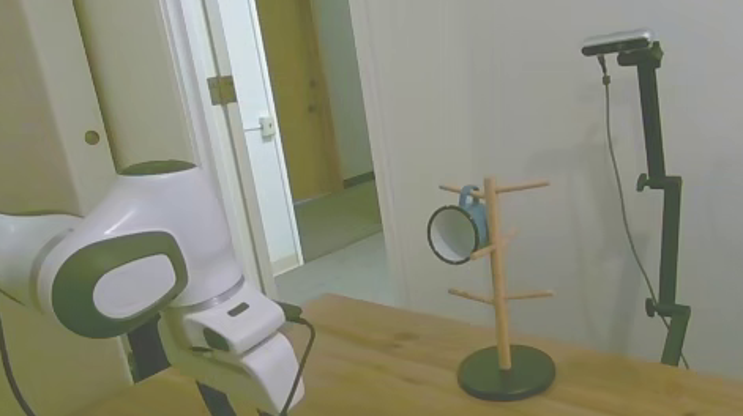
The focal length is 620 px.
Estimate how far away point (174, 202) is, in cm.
55.6
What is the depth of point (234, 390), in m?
0.642
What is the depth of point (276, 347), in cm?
59.9
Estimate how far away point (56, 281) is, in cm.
49.8
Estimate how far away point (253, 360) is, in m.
0.582
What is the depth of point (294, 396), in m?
0.610
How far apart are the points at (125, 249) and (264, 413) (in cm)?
23.1
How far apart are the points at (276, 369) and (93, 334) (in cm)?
16.3
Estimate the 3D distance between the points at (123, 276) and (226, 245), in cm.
10.9
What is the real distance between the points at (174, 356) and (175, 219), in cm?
22.0
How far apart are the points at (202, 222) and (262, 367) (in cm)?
14.7
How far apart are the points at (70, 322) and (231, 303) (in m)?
0.144
